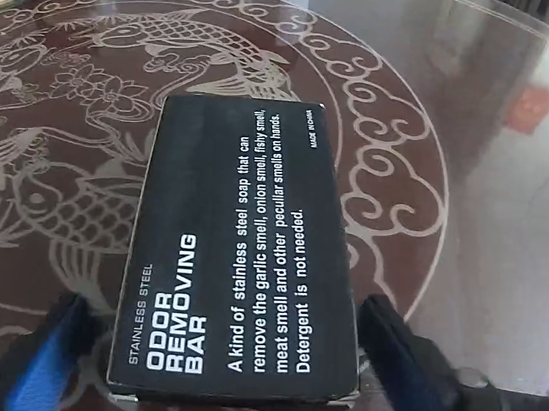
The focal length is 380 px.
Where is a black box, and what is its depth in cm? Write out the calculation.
Position in the image: (240, 240)
Endpoints: (130, 243), (347, 259)
Size in the image = √((347 − 130)² + (259 − 243)²) = 218 px
Actual size ≈ 6.3 cm
Depth = focal length × actual size / size in the image = 380 × 6.3 / 218 = 11.0 cm
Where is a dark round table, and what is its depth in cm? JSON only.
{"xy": [495, 153], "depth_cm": 17.7}
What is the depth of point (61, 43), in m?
0.23
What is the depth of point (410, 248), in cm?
14.0
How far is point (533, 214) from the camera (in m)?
0.15
